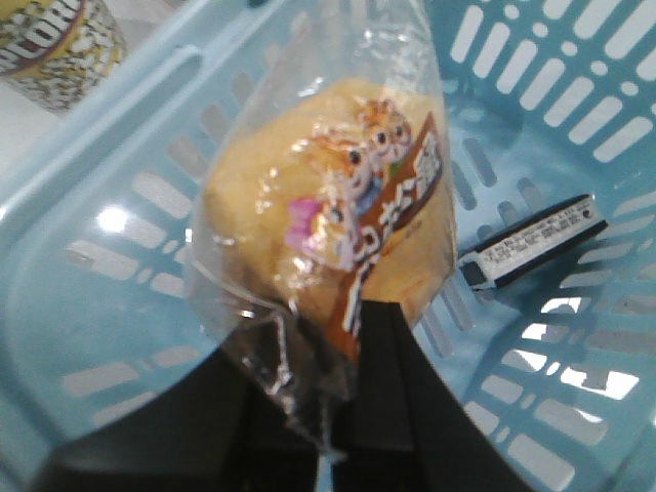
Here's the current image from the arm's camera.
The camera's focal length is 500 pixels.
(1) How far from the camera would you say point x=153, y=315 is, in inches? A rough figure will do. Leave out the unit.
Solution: 11
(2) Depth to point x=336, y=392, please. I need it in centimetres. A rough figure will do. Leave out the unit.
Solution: 8
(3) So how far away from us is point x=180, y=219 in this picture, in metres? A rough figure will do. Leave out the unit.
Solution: 0.25
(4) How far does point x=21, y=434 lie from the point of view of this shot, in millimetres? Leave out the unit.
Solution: 152
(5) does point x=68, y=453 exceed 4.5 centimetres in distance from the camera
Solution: Yes
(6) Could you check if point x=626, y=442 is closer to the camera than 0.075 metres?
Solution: No
